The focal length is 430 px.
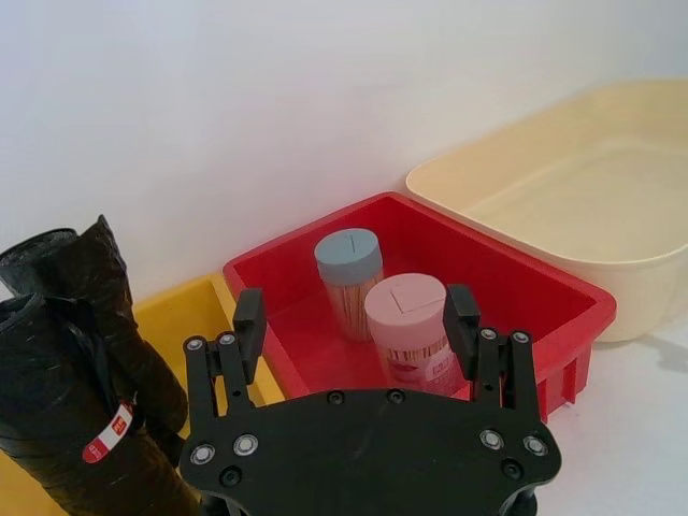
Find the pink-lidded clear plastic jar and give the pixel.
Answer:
(414, 324)

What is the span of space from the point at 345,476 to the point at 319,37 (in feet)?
1.139

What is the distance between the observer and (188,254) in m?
0.365

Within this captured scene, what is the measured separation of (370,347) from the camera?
1.046 feet

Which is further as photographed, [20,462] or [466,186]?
[466,186]

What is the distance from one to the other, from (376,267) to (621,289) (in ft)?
0.496

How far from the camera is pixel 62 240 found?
223 mm

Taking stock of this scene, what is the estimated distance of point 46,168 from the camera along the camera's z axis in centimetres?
29.8

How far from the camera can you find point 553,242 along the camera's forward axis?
40.4 centimetres

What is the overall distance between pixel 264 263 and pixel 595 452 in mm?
269

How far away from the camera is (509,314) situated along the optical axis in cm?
29.1

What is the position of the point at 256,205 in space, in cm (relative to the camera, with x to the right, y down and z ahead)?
(-8.1, -4.1, 38.1)

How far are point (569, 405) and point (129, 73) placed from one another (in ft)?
1.192

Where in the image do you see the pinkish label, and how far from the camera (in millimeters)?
[429,371], 236 millimeters

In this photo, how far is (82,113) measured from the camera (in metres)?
0.297

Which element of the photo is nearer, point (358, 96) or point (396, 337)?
point (396, 337)

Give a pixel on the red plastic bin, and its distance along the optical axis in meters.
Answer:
(505, 277), 0.285 meters

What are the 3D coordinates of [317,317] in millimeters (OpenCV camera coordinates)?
(-24, 57, 364)

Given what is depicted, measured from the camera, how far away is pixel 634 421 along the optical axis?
0.229 metres

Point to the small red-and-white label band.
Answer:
(111, 435)

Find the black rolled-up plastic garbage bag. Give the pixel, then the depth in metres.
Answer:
(59, 367), 0.167 metres

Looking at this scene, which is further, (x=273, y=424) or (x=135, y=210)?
(x=135, y=210)
